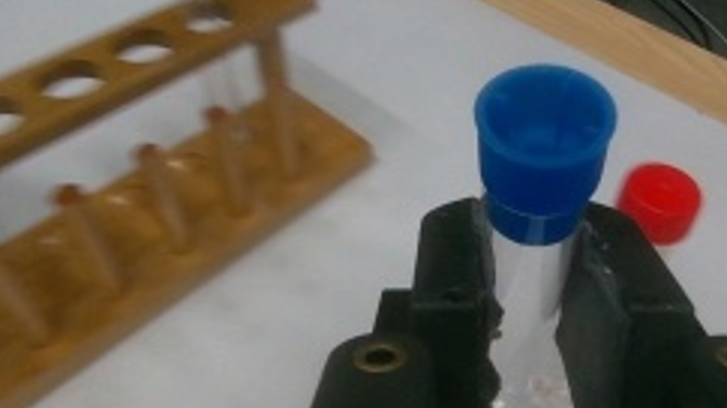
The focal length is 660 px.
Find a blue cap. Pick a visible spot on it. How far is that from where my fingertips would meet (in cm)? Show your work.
Where the fingertips would meet: at (510, 259), depth ≈ 11.2 cm
Blue cap: at (545, 109), depth ≈ 6.8 cm
Ahead = object depth − fingertip depth = 6.8 − 11.2 = -4.4 cm
Right of the fingertips ≈ 0.0 cm
Down from the fingertips ≈ -1.8 cm
Total distance = √(ahead² + right² + down²) = √((-4.4)² + 0.0² + (-1.8)²) = 4.8 cm
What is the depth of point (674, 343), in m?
0.073
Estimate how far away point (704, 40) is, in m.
1.569
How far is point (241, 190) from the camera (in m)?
0.282
